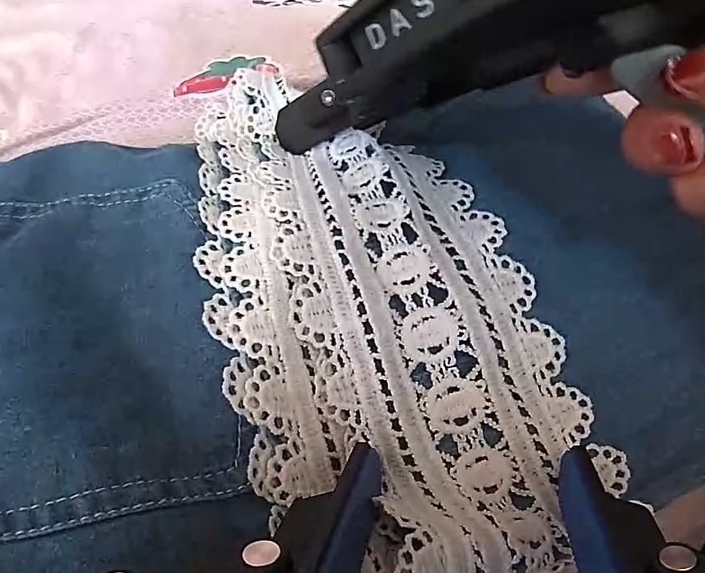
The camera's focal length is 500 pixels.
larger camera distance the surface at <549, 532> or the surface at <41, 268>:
surface at <41, 268>
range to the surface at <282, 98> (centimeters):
17
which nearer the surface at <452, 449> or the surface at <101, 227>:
surface at <452, 449>
